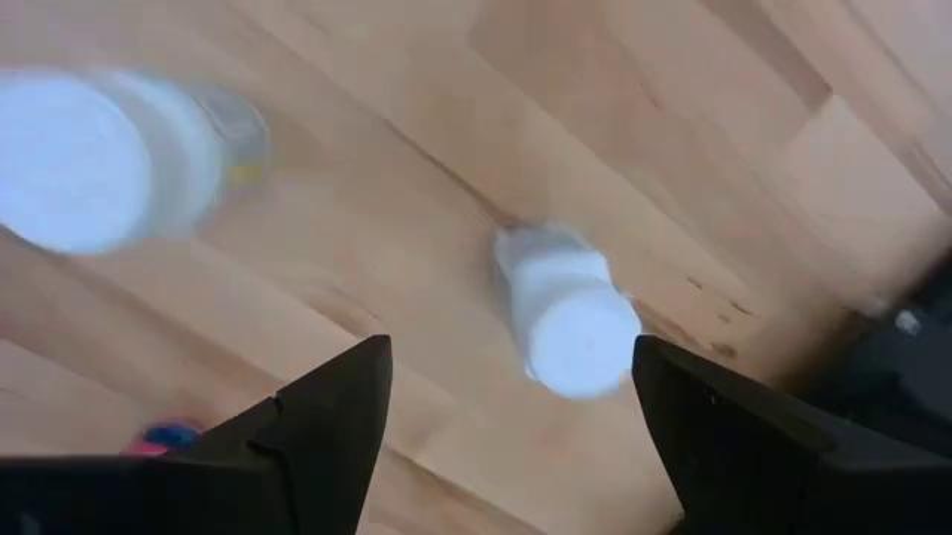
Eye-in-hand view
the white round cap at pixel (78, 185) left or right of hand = left
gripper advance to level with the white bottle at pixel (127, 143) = 24 mm
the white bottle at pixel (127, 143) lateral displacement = left by 94 mm
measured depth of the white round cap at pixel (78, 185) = 117 mm
